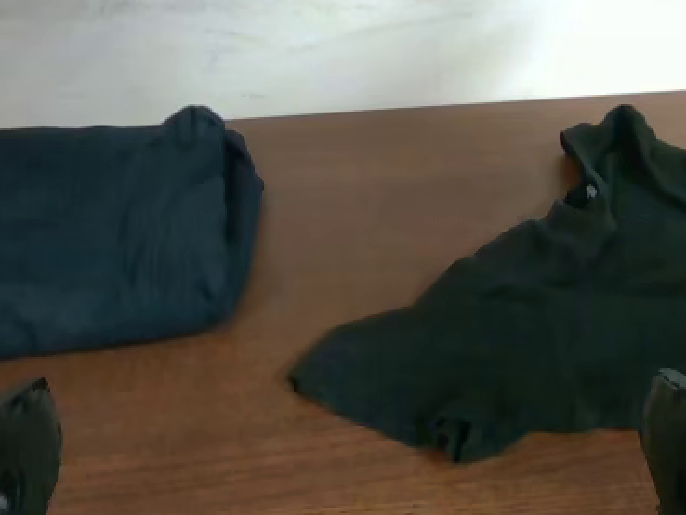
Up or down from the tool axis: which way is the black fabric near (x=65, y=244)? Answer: Down.
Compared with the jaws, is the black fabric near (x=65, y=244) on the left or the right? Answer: Left.
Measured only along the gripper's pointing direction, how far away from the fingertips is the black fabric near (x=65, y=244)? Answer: 24.7 centimeters.
